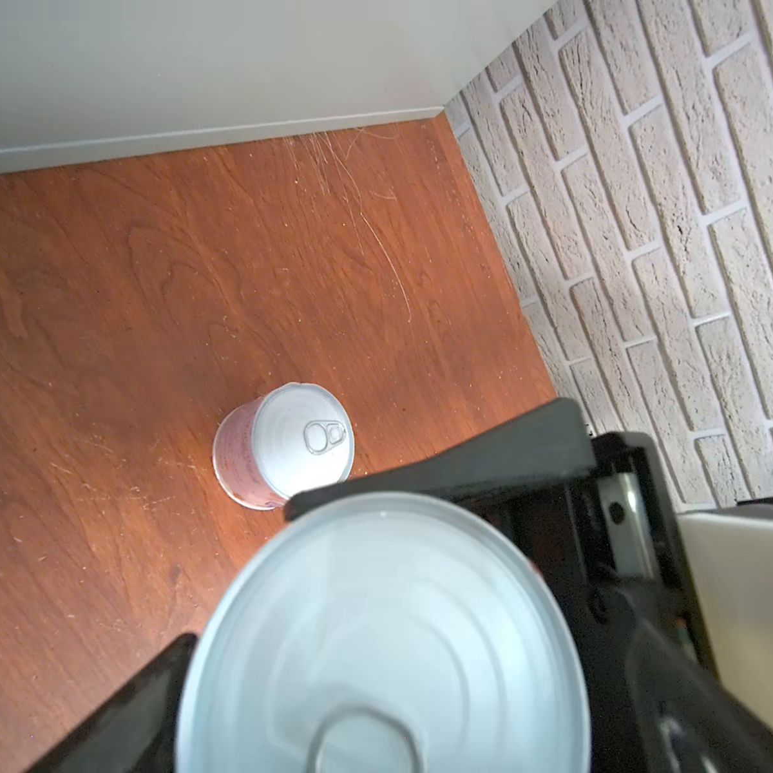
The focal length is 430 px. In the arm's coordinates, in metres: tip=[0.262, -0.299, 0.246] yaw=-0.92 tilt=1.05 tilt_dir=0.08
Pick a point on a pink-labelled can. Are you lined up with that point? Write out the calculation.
Pink-labelled can: at (283, 446)
Going straight down, the gripper lands at: (414, 654)
Error right in the picture ≈ 0.050 m, after correcting for the viewing angle (in raw pixels, the point is left of the landing spot)
Error up in the picture ≈ 0.086 m
Picture right, in the arm's axes = (cos(yaw), sin(yaw)) = (cos(-0.92), sin(-0.92)) = (0.606, -0.796)
Picture up, in the arm's axes = (-sin(yaw), cos(yaw)) = (0.796, 0.606)
Move = error right · picture right + error up · picture up = 0.050 · (0.606, -0.796) + 0.086 · (0.796, 0.606) = (0.099, 0.012) m
Goal = tip + move = (0.262, -0.299) + (0.099, 0.012) = (0.361, -0.287) m
Length of the move = √(0.099² + 0.012²) = 0.100 m
Lined up (within 0.02 m)? 0.100 ≥ 0.02, so no
